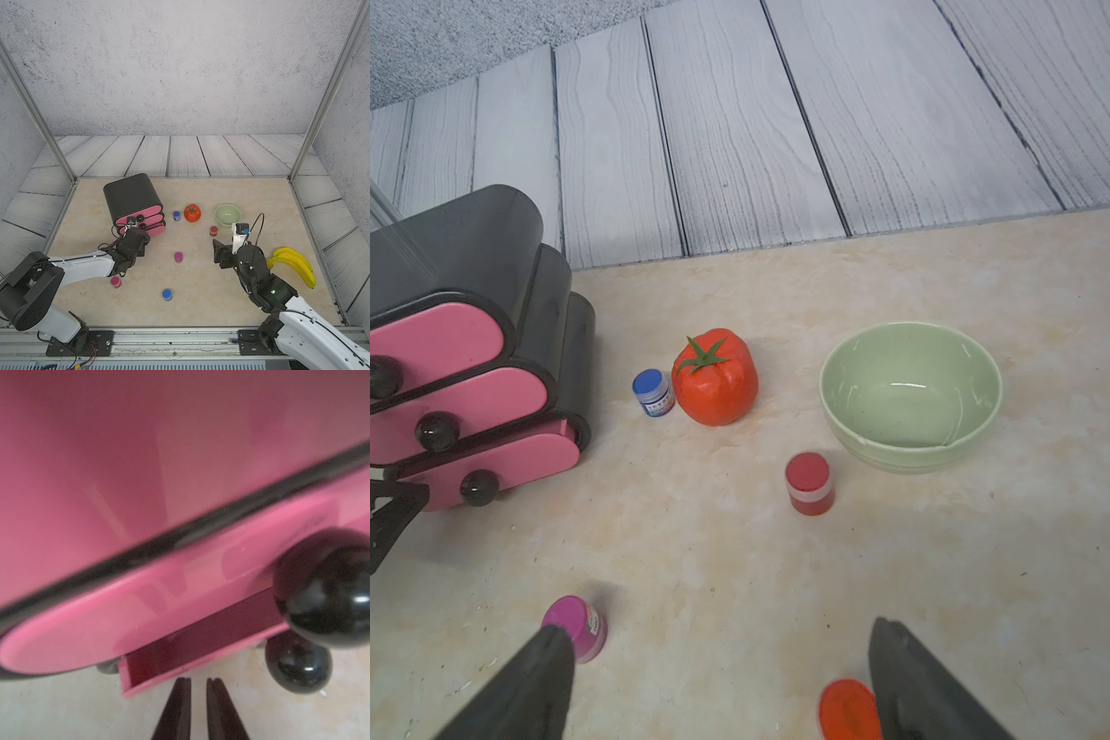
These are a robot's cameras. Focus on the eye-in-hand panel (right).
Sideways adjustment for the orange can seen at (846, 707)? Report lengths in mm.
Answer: Right by 60 millimetres
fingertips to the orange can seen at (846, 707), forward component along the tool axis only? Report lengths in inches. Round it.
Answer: Around 2 inches
